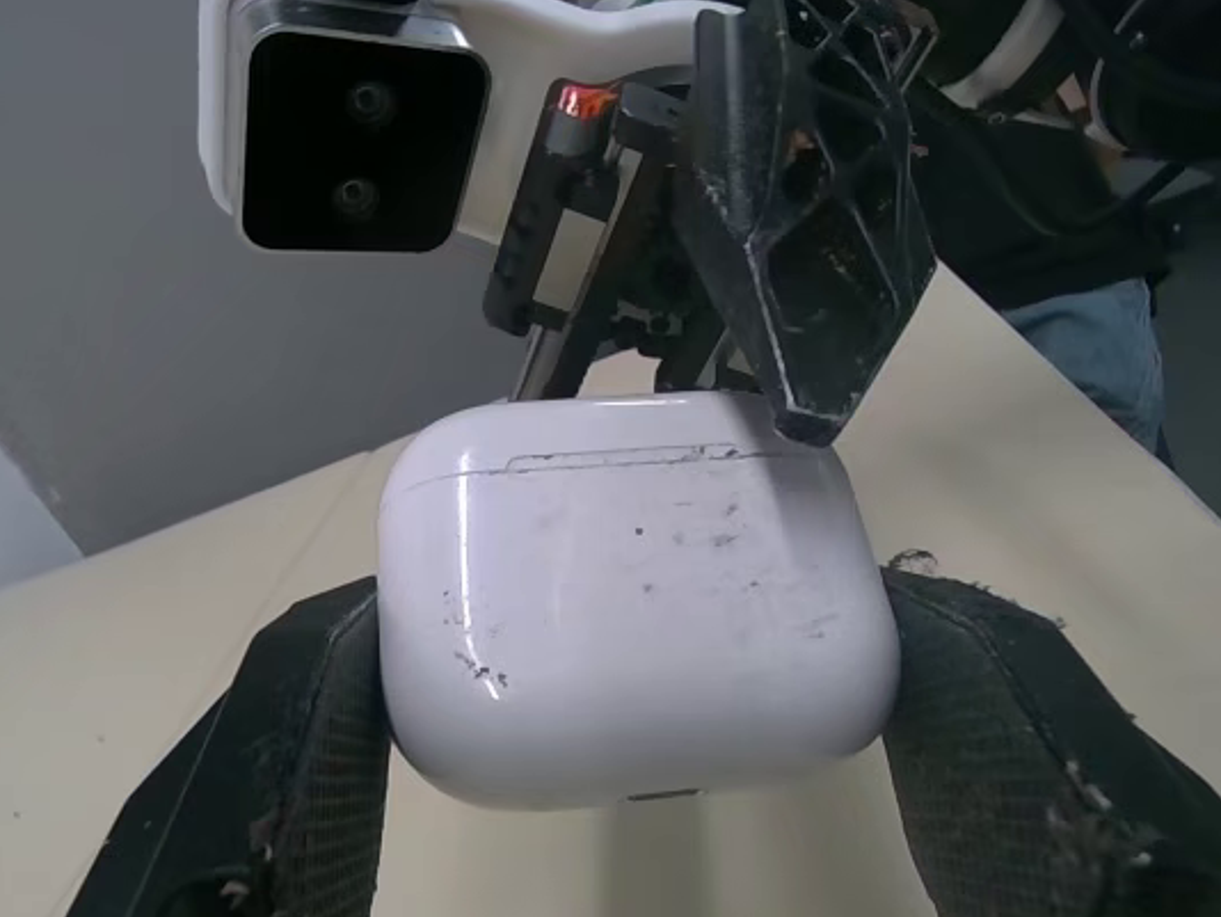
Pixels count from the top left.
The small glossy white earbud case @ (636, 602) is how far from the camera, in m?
0.083 meters.
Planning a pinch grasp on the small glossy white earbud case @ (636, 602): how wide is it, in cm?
4.9 centimeters.
